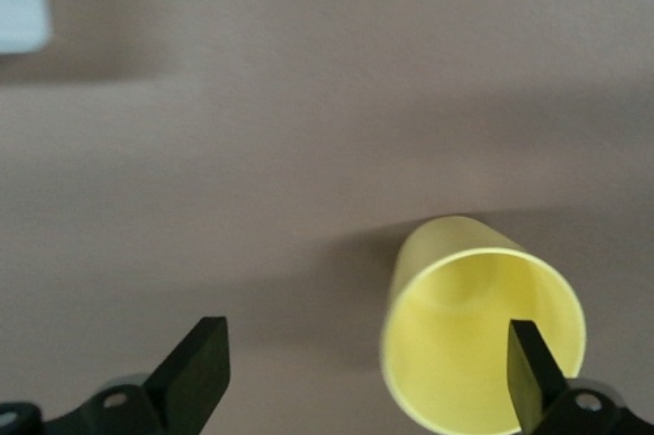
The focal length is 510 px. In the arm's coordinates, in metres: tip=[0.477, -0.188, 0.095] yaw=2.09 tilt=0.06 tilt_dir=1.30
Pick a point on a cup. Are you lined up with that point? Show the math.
Cup: pixel (463, 280)
Where the gripper would land: (371, 257)
Error right in the image ≈ 0.047 m
Error up in the image ≈ -0.012 m
Image right, in the arm's axes = (cos(yaw), sin(yaw)) = (cos(2.09), sin(2.09)) = (-0.496, 0.868)
Image up, in the arm's axes = (-sin(yaw), cos(yaw)) = (-0.868, -0.496)
Move = error right × image right + error up × image up = 0.047 × (-0.496, 0.868) + (-0.012) × (-0.868, -0.496) = (-0.013, 0.047) m
Target = tip + move = (0.477, -0.188) + (-0.013, 0.047) = (0.464, -0.141) m
Length of the move = √((-0.013)² + 0.047²) = 0.049 m
Lined up (within 0.02 m)? 0.049 ≥ 0.02, so no
